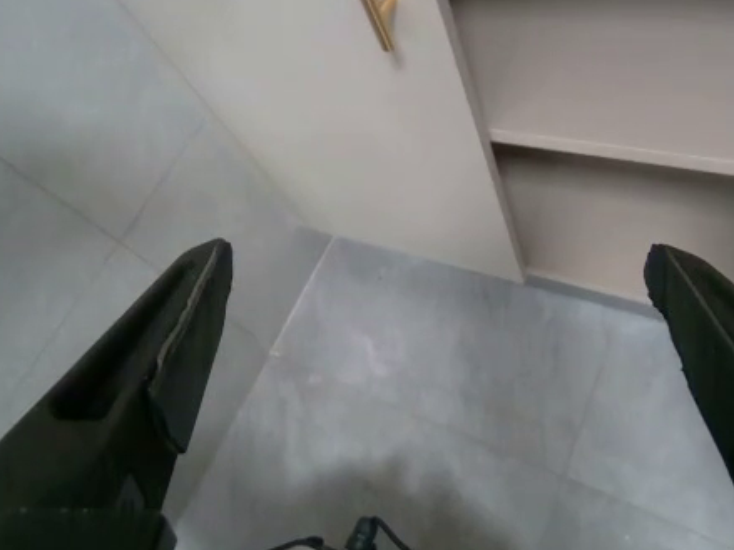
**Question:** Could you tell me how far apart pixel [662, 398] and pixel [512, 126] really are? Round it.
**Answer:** Best guess: 47 centimeters.

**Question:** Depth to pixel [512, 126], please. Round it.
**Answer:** Estimated at 55 centimeters.

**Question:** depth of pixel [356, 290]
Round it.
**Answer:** Roughly 104 centimeters from the viewpoint.

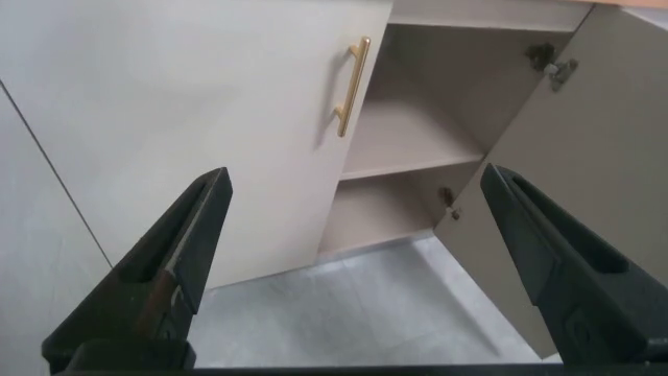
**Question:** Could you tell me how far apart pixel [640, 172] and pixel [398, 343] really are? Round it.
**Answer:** Best guess: 64 centimeters.

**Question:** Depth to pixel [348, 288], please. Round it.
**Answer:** Estimated at 95 centimeters.

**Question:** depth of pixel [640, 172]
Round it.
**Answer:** Roughly 54 centimeters from the viewpoint.

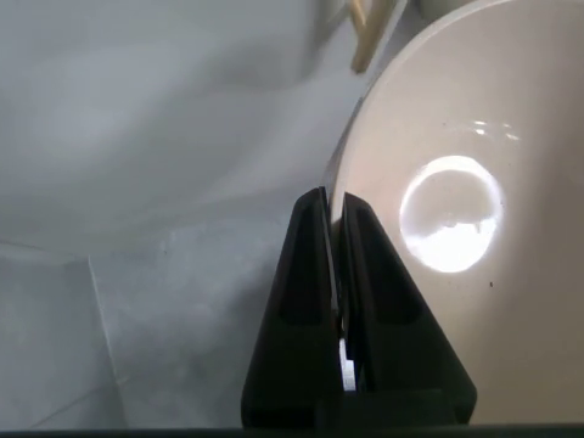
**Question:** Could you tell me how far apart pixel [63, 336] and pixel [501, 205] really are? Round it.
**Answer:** Best guess: 63 centimeters.

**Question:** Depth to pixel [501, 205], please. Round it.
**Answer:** Estimated at 18 centimeters.

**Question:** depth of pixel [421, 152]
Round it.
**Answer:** Roughly 17 centimeters from the viewpoint.

